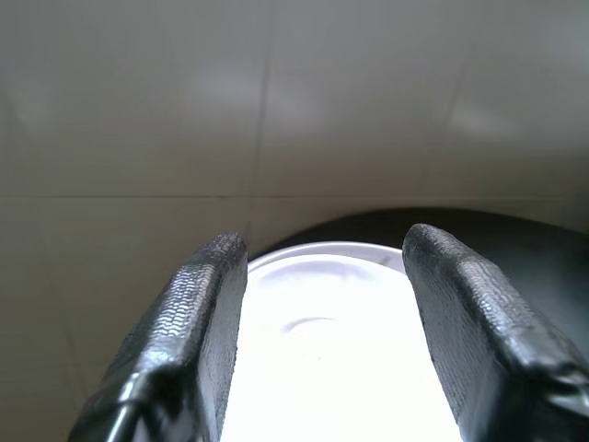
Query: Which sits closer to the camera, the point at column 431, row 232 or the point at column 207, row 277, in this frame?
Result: the point at column 207, row 277
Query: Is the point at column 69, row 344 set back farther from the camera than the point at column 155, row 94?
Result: yes
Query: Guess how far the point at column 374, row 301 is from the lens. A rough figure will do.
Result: about 9 in
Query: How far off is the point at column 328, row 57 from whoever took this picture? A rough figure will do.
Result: about 12 in
